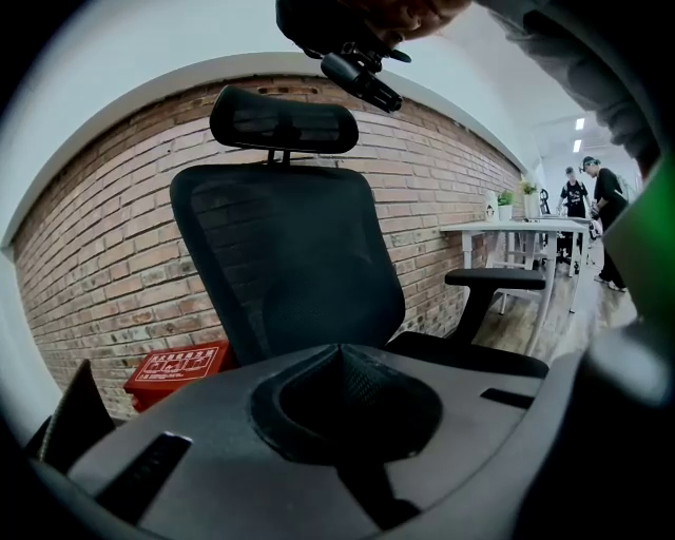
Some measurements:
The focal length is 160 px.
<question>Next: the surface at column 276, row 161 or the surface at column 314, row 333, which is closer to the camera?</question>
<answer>surface at column 314, row 333</answer>
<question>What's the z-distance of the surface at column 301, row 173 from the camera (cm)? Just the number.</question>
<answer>40.3</answer>
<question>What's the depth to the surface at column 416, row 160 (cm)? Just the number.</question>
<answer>65.4</answer>
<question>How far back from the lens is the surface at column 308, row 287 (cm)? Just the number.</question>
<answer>34.6</answer>
